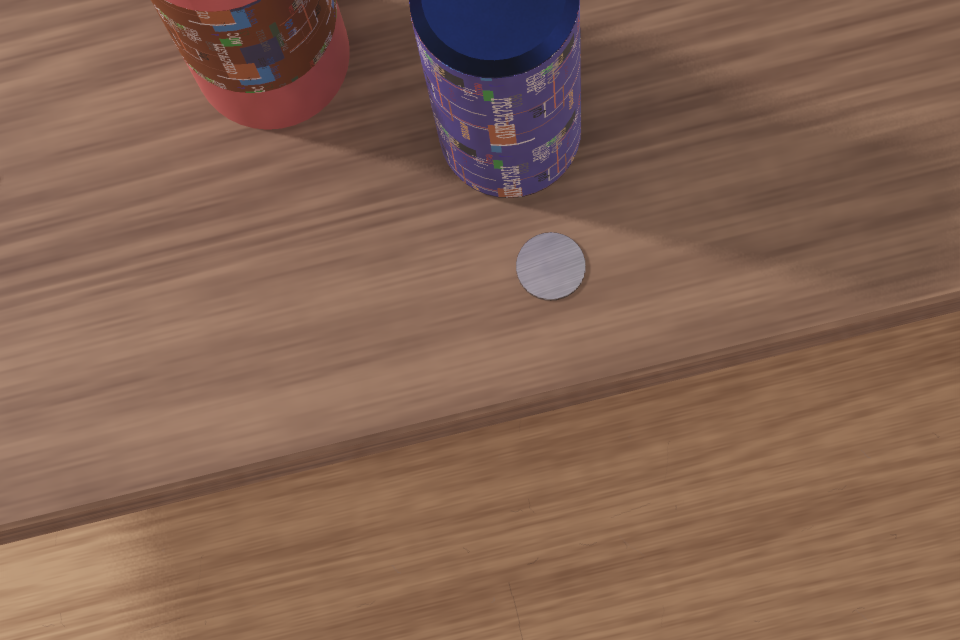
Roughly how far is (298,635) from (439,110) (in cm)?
77.4

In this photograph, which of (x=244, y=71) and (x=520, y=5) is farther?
(x=244, y=71)

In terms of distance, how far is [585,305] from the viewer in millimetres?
710

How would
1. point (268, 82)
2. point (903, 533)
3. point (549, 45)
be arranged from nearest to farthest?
point (549, 45), point (268, 82), point (903, 533)

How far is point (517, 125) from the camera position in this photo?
2.097ft

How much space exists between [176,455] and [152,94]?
5.52 inches

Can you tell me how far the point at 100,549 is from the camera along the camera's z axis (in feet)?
4.542

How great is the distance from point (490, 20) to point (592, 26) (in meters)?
0.147

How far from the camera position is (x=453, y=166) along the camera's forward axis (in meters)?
0.711

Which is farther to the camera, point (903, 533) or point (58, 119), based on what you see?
point (903, 533)

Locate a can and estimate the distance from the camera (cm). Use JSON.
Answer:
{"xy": [503, 88], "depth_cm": 60.4}

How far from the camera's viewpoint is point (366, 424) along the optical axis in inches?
27.71

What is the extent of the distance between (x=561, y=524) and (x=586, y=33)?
26.97 inches

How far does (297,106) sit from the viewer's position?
716 mm

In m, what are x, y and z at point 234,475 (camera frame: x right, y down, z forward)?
(-0.090, 0.057, 0.706)

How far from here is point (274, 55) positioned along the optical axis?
26.20 inches

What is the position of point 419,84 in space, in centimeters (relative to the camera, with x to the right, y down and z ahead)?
(-2.3, -8.9, 73.3)

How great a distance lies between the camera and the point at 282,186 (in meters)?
0.727
